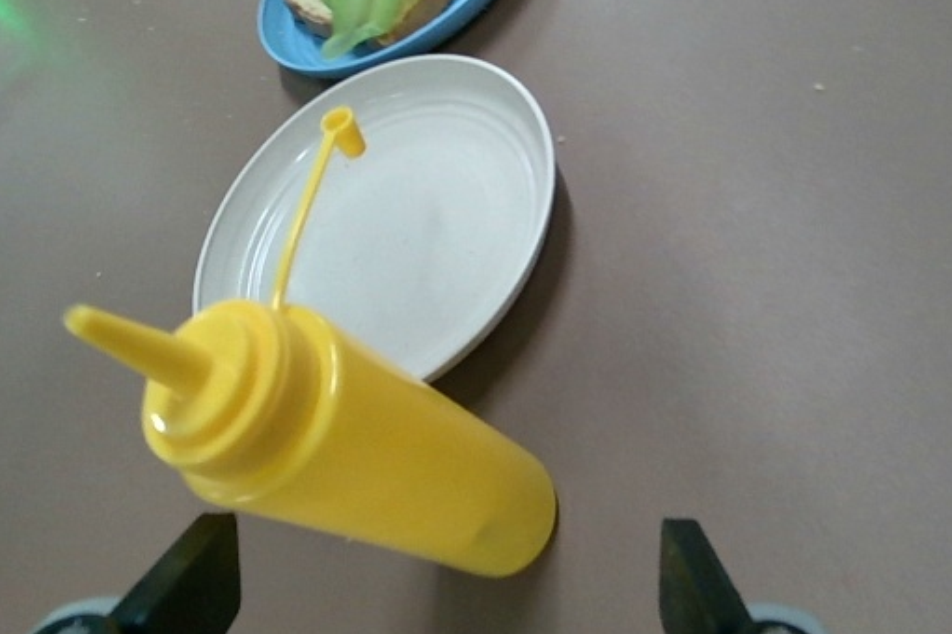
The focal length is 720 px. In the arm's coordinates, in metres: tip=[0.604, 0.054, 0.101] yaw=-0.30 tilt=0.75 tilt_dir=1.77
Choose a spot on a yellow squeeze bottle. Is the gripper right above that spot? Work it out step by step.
Yellow squeeze bottle: at (278, 416)
Going straight down, the gripper lands at: (595, 582)
Offset right in the image ≈ -0.021 m
Offset up in the image ≈ 0.018 m
Image right, in the arm's axes = (cos(yaw), sin(yaw)) = (cos(-0.30), sin(-0.30)) = (0.955, -0.296)
Image up, in the arm's axes = (-sin(yaw), cos(yaw)) = (0.296, 0.955)
Move = offset right · image right + offset up · image up = -0.021 · (0.955, -0.296) + 0.018 · (0.296, 0.955) = (-0.015, 0.023) m
Target = tip + move = (0.604, 0.054) + (-0.015, 0.023) = (0.589, 0.077) m
Length of the move = √((-0.015)² + 0.023²) = 0.027 m
Lined up (within 0.02 m)? 0.027 ≥ 0.02, so no
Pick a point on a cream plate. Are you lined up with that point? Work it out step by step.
Cream plate: at (421, 239)
Going straight down, the gripper lands at: (595, 582)
Offset right in the image ≈ -0.074 m
Offset up in the image ≈ 0.157 m
Image right, in the arm's axes = (cos(yaw), sin(yaw)) = (cos(-0.30), sin(-0.30)) = (0.955, -0.296)
Image up, in the arm's axes = (-sin(yaw), cos(yaw)) = (0.296, 0.955)
Move = offset right · image right + offset up · image up = -0.074 · (0.955, -0.296) + 0.157 · (0.296, 0.955) = (-0.024, 0.172) m
Target = tip + move = (0.604, 0.054) + (-0.024, 0.172) = (0.580, 0.226) m
Length of the move = √((-0.024)² + 0.172²) = 0.174 m
Lined up (within 0.02 m)? 0.174 ≥ 0.02, so no
